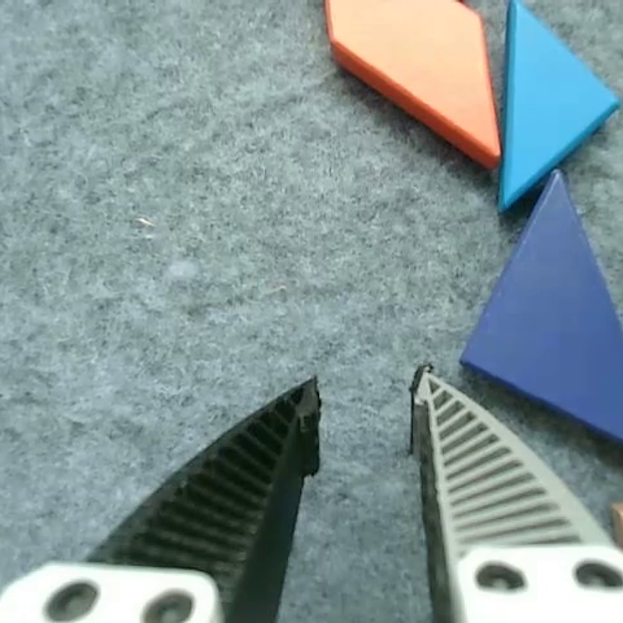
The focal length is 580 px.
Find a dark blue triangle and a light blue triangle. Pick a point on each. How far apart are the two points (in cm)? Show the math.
Dark blue triangle: pixel (558, 326), depth ≈ 12.4 cm
Light blue triangle: pixel (548, 105), depth ≈ 12.9 cm
Offset across the image ≈ 4.8 cm
Depth offset = 12.9 − 12.4 = 0.5 cm
Straight-line distance = √(offset across the image² + depth offset²) = √(4.8² + 0.5²) = 4.8 cm
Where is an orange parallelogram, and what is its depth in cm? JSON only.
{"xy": [422, 66], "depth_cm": 13.3}
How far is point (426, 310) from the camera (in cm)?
13.8
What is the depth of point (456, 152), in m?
0.141
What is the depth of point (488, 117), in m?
0.130
